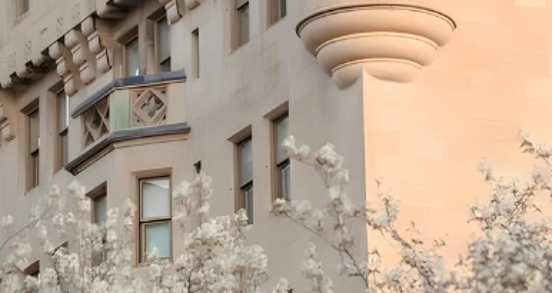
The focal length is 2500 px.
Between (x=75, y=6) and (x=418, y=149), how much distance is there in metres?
11.2

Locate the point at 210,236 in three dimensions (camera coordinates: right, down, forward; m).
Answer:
(-0.83, 1.15, 31.83)

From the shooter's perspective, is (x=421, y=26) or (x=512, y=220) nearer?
(x=512, y=220)

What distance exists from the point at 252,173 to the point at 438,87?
394 centimetres

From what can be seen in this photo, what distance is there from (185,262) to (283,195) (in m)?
6.81

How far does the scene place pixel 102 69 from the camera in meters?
45.4

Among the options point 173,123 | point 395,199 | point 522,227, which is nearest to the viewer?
point 522,227

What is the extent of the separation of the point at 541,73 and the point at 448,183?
2674mm

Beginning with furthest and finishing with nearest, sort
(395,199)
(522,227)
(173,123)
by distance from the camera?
(173,123) → (395,199) → (522,227)

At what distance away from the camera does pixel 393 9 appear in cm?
3649

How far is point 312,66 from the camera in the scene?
38.1m

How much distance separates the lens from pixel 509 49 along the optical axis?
38.2 m

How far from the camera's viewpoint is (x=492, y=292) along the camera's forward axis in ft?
82.8

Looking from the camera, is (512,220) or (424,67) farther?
(424,67)

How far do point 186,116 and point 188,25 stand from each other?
1653 mm

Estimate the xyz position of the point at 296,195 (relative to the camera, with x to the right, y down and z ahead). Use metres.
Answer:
(0.31, 0.74, 37.84)

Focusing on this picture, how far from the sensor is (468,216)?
36.7 meters

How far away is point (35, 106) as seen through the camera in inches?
1915

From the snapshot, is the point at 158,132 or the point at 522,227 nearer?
the point at 522,227

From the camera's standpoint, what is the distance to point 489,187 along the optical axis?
36994mm

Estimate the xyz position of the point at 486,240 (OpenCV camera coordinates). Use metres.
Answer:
(2.14, 0.96, 25.42)

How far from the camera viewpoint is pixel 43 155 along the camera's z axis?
47738 millimetres

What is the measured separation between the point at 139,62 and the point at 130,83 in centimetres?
185
